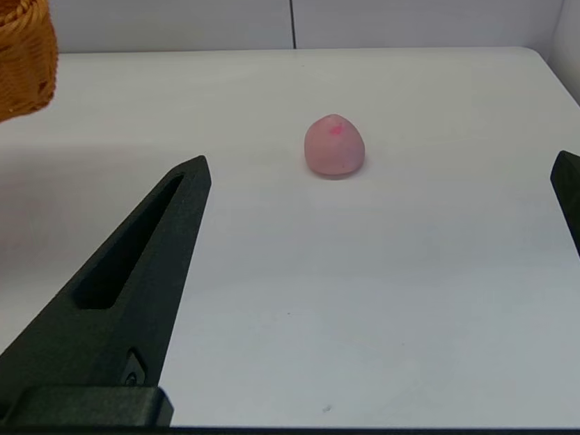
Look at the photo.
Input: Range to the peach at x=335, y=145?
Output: 40.3 cm
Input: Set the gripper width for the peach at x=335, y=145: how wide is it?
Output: 5.6 cm
